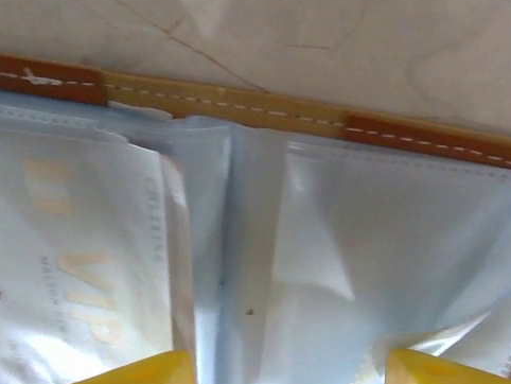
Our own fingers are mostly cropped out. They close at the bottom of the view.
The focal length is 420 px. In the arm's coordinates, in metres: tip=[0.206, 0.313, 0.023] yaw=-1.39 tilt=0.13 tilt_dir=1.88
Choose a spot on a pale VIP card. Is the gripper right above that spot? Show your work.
Pale VIP card: at (65, 266)
Spot straight below the gripper: (291, 358)
Gap right in the picture ≈ -0.046 m
Gap up in the picture ≈ 0.025 m
Picture right, in the arm's axes = (cos(yaw), sin(yaw)) = (cos(-1.39), sin(-1.39)) = (0.180, -0.984)
Picture up, in the arm's axes = (-sin(yaw), cos(yaw)) = (0.984, 0.180)
Move = gap right * picture right + gap up * picture up = -0.046 * (0.180, -0.984) + 0.025 * (0.984, 0.180) = (0.016, 0.050) m
Goal = tip + move = (0.206, 0.313) + (0.016, 0.050) = (0.222, 0.363) m
Length of the move = sqrt(0.016^2 + 0.050^2) = 0.052 m
Lined up (within 0.02 m)? 0.052 >= 0.02, so no
